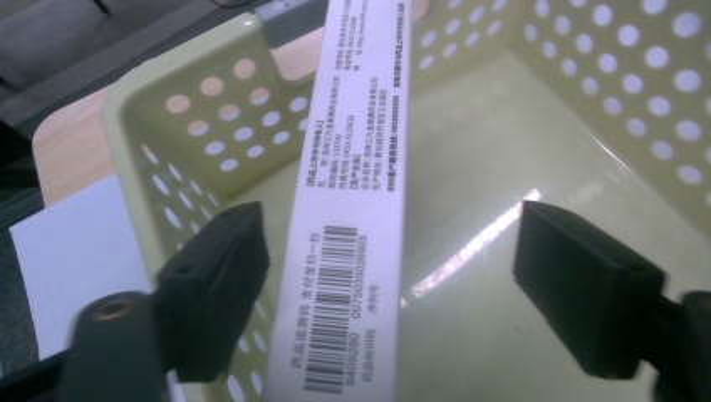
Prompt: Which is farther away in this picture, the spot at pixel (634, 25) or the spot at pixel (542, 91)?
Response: the spot at pixel (542, 91)

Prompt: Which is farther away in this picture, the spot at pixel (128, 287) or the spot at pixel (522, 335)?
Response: the spot at pixel (128, 287)

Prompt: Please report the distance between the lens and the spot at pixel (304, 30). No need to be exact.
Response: 16cm

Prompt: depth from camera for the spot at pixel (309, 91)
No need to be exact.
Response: 18cm

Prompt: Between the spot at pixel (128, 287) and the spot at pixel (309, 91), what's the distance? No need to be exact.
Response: 15cm

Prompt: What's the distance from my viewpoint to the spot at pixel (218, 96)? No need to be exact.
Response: 16cm

